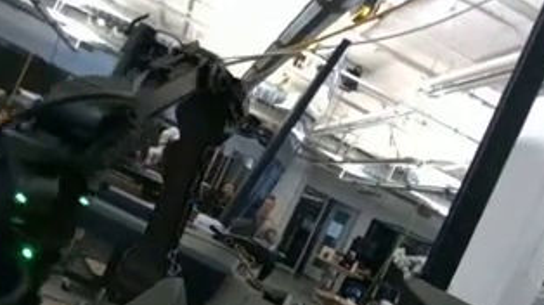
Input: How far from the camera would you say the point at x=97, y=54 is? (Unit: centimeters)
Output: 545.2
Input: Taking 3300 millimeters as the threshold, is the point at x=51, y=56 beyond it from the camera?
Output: yep
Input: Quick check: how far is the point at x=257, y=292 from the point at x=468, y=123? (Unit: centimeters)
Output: 427.8
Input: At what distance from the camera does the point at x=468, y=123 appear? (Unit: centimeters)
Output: 524.9
